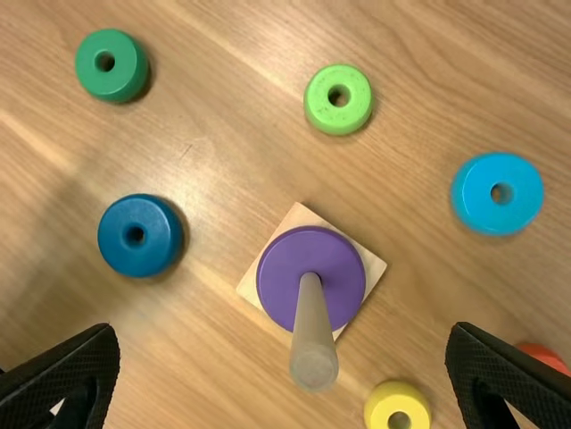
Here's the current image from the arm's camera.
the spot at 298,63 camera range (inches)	11
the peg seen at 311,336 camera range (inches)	4
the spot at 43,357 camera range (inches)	3
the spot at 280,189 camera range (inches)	11
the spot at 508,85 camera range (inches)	11
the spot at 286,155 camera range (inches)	11
